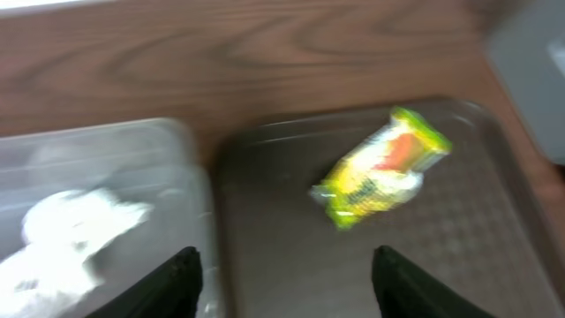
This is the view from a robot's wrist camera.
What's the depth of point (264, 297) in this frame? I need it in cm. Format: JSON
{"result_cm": 23.1}
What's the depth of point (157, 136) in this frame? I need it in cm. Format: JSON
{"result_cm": 27.3}
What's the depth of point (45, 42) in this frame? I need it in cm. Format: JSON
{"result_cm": 29.9}
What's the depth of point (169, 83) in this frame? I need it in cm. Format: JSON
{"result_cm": 29.6}
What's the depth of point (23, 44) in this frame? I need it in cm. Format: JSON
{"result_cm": 29.6}
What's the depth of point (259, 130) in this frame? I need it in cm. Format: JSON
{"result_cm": 27.9}
